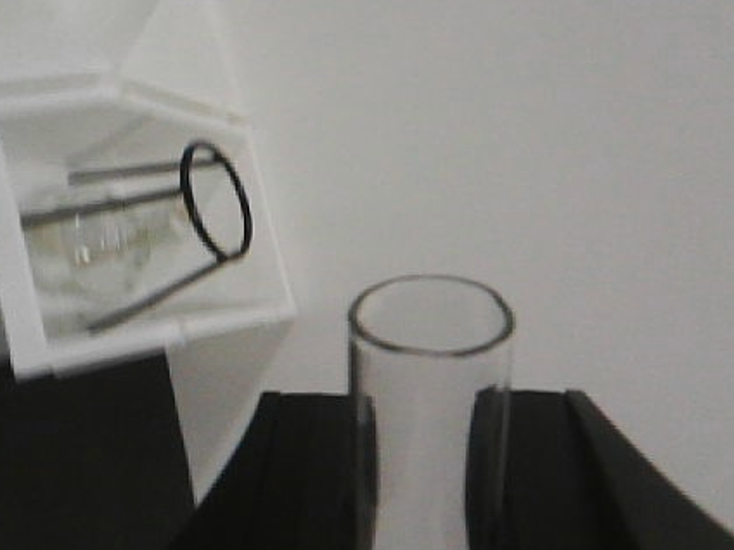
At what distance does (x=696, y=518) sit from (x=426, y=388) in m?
0.031

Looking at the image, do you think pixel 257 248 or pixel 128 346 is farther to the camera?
pixel 257 248

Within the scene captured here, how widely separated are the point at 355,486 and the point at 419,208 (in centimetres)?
52.9

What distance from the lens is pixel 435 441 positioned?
9.8 cm

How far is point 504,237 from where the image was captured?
1.984 feet

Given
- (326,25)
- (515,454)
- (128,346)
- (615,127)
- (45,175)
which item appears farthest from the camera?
(326,25)

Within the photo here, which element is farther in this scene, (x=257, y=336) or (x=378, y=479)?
(x=257, y=336)

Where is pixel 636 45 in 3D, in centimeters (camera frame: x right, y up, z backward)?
(18.5, 15.8, -57.5)

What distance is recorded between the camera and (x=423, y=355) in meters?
0.100

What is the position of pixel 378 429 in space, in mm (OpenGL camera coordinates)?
(1, -18, -100)

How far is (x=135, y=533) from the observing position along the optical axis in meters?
0.616

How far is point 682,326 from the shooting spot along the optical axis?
585mm

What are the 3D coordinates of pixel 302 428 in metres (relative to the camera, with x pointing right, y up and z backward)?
(-0.008, -0.018, -0.104)

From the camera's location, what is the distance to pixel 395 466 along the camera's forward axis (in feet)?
0.325

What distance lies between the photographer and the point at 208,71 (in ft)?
2.155

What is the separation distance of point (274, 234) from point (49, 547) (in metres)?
0.265

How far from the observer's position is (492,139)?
23.75 inches

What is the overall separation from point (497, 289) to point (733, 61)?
0.225m

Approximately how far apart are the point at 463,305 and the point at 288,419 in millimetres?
26

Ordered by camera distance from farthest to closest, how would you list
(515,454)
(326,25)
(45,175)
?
(326,25) → (45,175) → (515,454)

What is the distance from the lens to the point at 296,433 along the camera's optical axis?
103mm

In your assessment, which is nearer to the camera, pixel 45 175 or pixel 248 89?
pixel 45 175

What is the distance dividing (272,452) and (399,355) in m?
0.018
